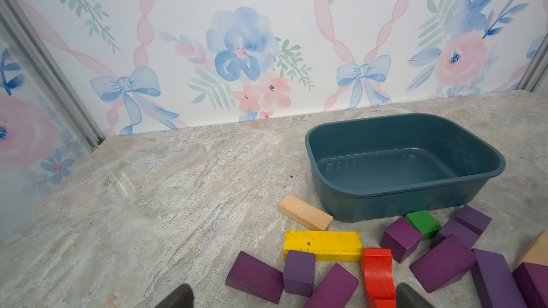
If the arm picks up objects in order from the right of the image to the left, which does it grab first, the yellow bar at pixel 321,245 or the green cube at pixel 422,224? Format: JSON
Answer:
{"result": "the green cube"}
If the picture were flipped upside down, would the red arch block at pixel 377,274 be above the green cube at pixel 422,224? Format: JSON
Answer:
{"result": "yes"}
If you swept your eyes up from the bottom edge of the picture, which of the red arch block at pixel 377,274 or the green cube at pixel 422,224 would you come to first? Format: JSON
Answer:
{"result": "the red arch block"}
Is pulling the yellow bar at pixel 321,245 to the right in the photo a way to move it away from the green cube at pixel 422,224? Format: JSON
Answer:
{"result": "no"}
